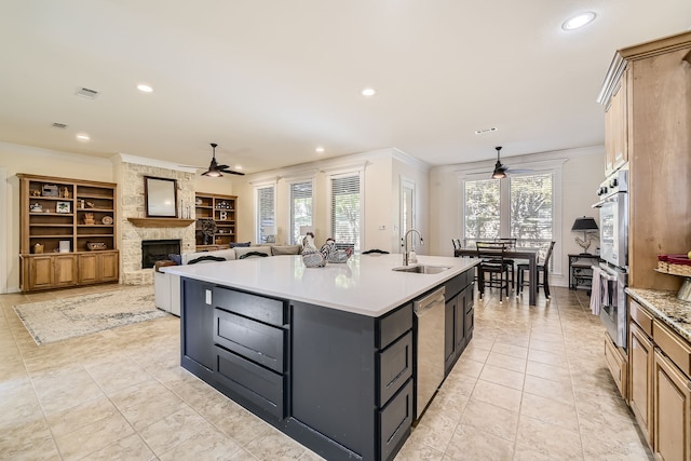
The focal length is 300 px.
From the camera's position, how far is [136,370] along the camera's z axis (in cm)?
267

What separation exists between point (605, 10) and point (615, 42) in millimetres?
570

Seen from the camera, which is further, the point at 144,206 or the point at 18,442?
the point at 144,206

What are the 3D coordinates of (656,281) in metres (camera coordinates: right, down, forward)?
(1.93, 0.31, 1.84)

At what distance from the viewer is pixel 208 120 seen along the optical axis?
4.47 meters

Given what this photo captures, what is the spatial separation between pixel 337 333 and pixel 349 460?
2.16 ft

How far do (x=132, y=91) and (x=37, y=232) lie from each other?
511cm

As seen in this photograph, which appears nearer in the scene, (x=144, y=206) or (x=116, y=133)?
(x=116, y=133)

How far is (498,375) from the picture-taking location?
260 cm

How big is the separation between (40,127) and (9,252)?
2913 mm

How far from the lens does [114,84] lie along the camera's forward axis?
333 cm

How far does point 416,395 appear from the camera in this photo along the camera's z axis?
1888mm

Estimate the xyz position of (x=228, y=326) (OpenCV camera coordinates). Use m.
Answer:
(-0.86, 0.70, 2.18)

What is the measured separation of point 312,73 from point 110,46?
70.8 inches

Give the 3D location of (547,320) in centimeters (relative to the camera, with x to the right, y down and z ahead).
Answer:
(276, 122, 406)

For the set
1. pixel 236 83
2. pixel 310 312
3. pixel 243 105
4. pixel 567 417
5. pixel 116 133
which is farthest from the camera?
pixel 116 133

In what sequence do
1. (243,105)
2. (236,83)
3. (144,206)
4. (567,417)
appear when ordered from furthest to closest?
(144,206)
(243,105)
(236,83)
(567,417)

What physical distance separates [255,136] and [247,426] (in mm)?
4588

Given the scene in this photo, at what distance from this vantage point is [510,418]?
6.60ft

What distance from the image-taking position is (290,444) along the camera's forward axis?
5.80 feet

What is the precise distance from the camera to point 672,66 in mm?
1807

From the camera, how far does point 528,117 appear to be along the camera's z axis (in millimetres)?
4312

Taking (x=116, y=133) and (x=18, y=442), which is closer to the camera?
(x=18, y=442)
